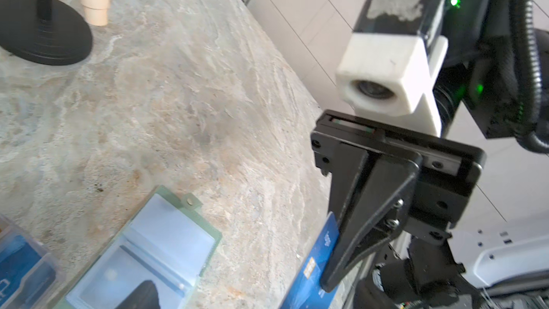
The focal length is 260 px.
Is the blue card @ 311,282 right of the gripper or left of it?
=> It's right for the blue card @ 311,282.
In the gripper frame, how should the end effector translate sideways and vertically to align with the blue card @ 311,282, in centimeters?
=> The gripper should go 3.1 cm right and 3.4 cm down.
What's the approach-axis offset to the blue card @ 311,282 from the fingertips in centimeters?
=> 2.9 cm ahead.
